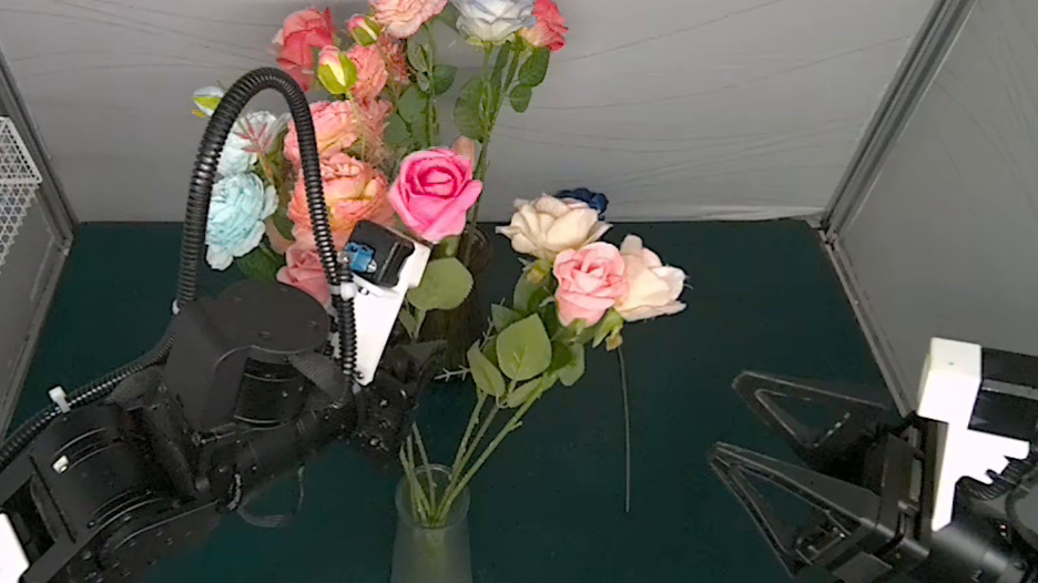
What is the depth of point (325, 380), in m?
0.388
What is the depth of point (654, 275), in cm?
60.7
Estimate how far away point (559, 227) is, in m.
0.645
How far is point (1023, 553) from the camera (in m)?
0.416
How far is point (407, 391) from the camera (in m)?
0.482
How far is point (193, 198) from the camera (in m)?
0.362
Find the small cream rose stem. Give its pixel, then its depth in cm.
(540, 227), 65.2 cm
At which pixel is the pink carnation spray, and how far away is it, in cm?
(378, 61), 80.2 cm
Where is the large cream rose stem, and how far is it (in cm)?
(652, 289), 61.6 cm
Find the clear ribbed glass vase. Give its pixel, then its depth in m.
(430, 578), 0.880 m
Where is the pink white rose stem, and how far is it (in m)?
(589, 276), 0.591 m
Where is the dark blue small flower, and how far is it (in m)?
(579, 193), 1.229 m
